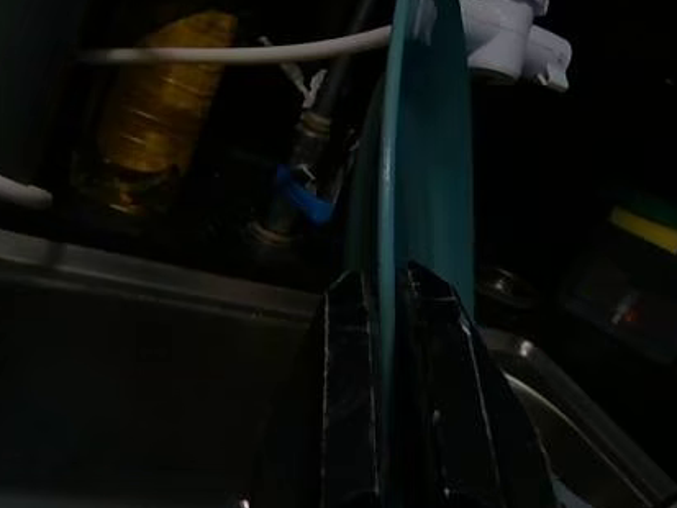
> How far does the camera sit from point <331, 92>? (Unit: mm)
466 mm, roughly.
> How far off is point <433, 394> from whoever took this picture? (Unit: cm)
It's about 7.7 cm away.
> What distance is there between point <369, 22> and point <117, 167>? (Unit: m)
roughly 0.202 m
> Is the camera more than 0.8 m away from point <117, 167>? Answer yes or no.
no
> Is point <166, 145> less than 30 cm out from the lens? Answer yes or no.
no
